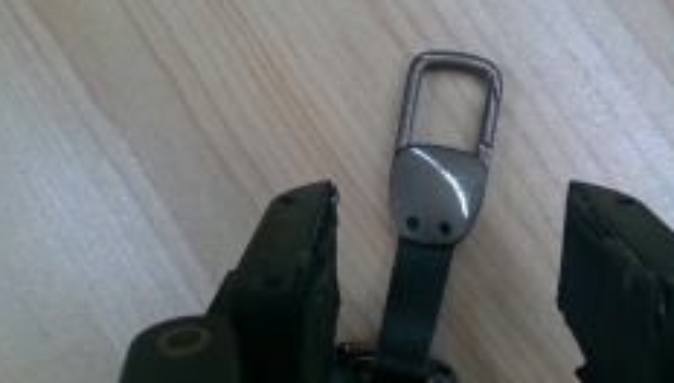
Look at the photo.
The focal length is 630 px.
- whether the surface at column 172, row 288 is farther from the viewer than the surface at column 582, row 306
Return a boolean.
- True
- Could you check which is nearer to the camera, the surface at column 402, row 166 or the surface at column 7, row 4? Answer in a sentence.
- Of the surface at column 402, row 166 and the surface at column 7, row 4, the camera is closer to the surface at column 402, row 166.
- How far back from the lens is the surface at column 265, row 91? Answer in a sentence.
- Measured from the camera, the surface at column 265, row 91 is 15.0 centimeters away.
